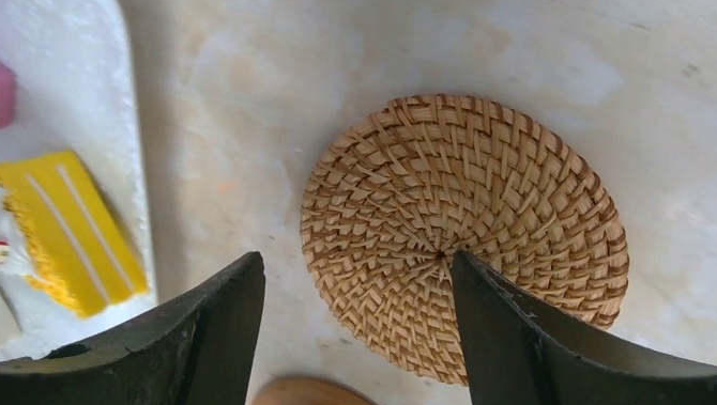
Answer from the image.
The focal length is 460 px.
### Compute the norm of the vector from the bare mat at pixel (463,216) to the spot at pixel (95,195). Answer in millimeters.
about 154 millimeters

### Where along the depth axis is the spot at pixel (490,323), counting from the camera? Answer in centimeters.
about 10.6 centimeters

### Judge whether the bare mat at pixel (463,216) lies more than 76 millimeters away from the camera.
yes

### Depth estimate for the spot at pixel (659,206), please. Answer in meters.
about 0.124 meters

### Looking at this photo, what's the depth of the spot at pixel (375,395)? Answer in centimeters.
about 19.8 centimeters

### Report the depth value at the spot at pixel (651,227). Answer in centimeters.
about 12.7 centimeters

